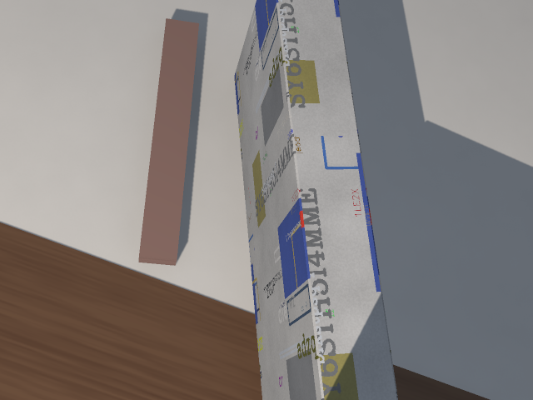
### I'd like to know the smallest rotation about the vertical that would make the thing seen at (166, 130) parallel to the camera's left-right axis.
87°

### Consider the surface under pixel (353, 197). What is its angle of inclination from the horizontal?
0°

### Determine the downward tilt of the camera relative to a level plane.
68°

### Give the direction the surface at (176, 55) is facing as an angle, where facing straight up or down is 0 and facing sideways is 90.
0°

